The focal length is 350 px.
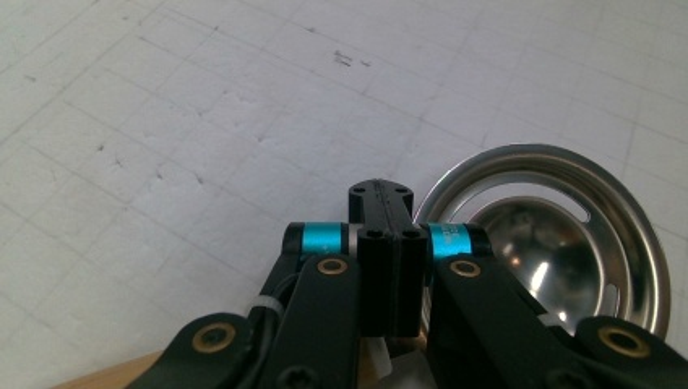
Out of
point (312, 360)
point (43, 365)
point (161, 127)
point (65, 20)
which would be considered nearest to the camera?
point (312, 360)

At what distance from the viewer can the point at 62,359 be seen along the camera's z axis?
9.7cm

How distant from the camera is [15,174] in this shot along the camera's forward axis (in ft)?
0.392

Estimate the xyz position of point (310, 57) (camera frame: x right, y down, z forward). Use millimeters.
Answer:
(-14, -56, 144)

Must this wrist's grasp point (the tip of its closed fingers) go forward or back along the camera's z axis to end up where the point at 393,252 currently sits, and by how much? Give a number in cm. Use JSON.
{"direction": "back", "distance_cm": 4.1}

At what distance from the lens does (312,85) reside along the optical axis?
13.8 cm

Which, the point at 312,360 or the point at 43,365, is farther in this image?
the point at 43,365

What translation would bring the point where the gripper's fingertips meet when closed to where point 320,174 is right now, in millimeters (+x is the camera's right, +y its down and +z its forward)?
(-18, -14, 8)

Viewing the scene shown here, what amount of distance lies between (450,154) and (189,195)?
92 mm

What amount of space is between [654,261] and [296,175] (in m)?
0.105

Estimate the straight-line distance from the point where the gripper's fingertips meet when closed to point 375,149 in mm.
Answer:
27

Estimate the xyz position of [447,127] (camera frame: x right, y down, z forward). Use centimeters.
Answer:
(3.8, -2.5, 13.1)

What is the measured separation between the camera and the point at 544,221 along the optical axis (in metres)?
0.100

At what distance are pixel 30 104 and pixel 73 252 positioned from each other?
0.216 feet

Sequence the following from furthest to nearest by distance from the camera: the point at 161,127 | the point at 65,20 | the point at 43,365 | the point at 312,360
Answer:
the point at 65,20, the point at 161,127, the point at 43,365, the point at 312,360

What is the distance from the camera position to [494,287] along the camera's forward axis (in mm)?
61

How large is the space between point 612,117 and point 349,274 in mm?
132

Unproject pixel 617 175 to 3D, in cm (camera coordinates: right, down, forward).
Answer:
(9.7, -0.7, 12.4)

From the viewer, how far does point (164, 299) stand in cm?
10.4

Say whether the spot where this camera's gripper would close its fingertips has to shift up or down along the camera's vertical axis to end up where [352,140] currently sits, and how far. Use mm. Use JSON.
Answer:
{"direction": "up", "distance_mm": 27}

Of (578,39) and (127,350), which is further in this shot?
(578,39)

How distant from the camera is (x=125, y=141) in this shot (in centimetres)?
12.6

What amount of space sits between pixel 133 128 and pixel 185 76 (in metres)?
0.029

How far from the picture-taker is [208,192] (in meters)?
0.118

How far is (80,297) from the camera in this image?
0.104 metres

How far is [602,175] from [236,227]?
0.110m

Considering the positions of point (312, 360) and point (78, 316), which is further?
point (78, 316)
